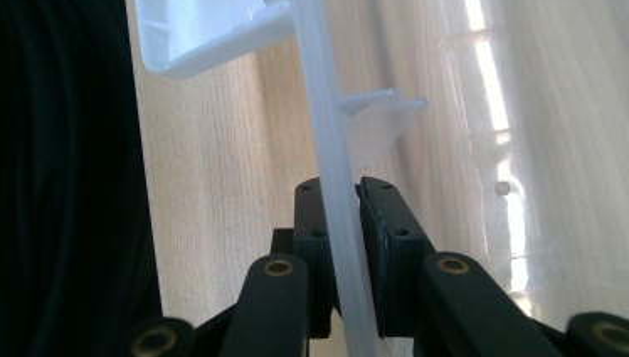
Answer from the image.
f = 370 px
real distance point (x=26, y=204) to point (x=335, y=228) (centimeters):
18.1
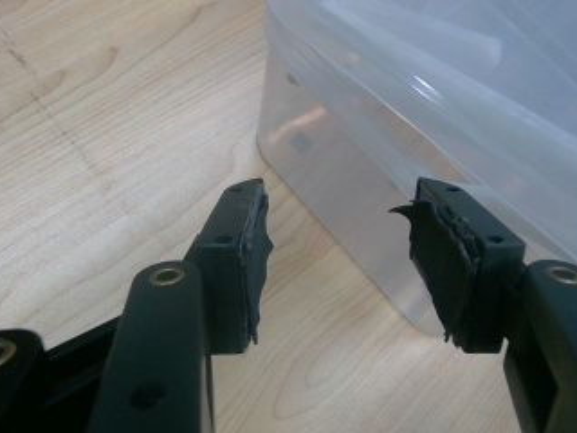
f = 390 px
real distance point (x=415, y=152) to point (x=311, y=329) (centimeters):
12.1
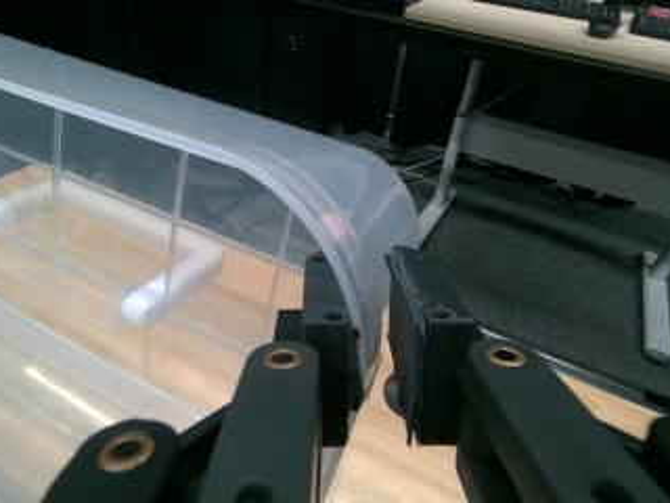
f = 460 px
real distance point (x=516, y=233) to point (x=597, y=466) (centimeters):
175.1
